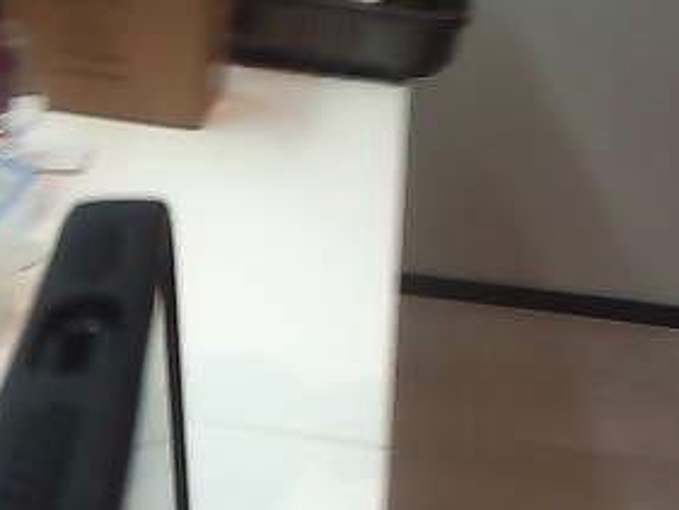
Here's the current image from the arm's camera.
measured depth of pixel (163, 49)	124 cm
spatial distance pixel (593, 267) to pixel (163, 49)	151 cm
depth of pixel (71, 426)	7 cm
3D dist pixel (530, 494) to pixel (361, 88)	84 cm
pixel (71, 426) → pixel (552, 112) length	235 cm
pixel (593, 267) camera depth	251 cm
depth to pixel (605, 230)	247 cm
farther from viewpoint pixel (552, 112) vs pixel (530, 494)	Pixel (552, 112)
